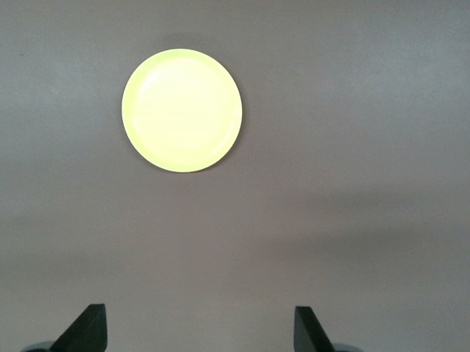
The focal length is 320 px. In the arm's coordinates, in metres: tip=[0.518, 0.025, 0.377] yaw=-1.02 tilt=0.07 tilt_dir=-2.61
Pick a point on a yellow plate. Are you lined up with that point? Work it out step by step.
Yellow plate: at (182, 111)
Where the gripper would land: (216, 191)
Error right in the image ≈ -0.053 m
Error up in the image ≈ 0.130 m
Image right, in the arm's axes = (cos(yaw), sin(yaw)) = (cos(-1.02), sin(-1.02)) = (0.523, -0.852)
Image up, in the arm's axes = (-sin(yaw), cos(yaw)) = (0.852, 0.523)
Move = error right * image right + error up * image up = -0.053 * (0.523, -0.852) + 0.130 * (0.852, 0.523) = (0.083, 0.113) m
Goal = tip + move = (0.518, 0.025) + (0.083, 0.113) = (0.601, 0.138) m
Length of the move = sqrt(0.083^2 + 0.113^2) = 0.140 m
Lined up (within 0.02 m)? 0.140 >= 0.02, so no
